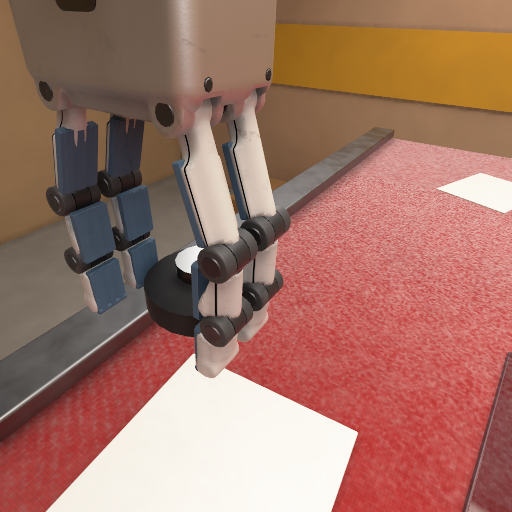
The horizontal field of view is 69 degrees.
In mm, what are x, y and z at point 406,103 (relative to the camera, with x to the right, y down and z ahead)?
(816, -827, 2009)

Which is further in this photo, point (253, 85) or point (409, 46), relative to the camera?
point (409, 46)

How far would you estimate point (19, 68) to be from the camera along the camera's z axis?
192.9 centimetres

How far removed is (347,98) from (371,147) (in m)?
1.092

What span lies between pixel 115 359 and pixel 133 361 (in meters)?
0.024

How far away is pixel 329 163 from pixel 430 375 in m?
0.734

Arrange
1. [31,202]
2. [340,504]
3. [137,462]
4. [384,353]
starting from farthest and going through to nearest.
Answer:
[31,202] → [384,353] → [137,462] → [340,504]

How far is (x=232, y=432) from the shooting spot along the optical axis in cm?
39.3

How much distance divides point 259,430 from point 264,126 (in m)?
2.393

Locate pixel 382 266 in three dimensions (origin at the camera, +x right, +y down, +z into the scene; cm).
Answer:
(23.2, 1.9, 68.0)

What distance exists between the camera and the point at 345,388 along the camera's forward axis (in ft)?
1.476

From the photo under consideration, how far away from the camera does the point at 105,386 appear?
1.448 feet

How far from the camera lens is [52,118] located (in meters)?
2.152

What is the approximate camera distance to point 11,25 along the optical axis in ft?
6.041

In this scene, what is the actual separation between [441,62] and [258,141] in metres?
2.125

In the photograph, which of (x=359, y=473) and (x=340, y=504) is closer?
(x=340, y=504)

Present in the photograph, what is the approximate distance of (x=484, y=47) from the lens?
5.644ft

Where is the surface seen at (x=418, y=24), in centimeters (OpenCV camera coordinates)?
(80.1, -114.2, 182.8)

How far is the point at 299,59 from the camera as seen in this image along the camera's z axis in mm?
2196

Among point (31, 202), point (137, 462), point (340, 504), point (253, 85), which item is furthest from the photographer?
point (31, 202)

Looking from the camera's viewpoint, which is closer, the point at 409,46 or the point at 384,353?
the point at 384,353

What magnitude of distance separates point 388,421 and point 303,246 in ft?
1.248

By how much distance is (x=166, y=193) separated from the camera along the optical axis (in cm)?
281.6
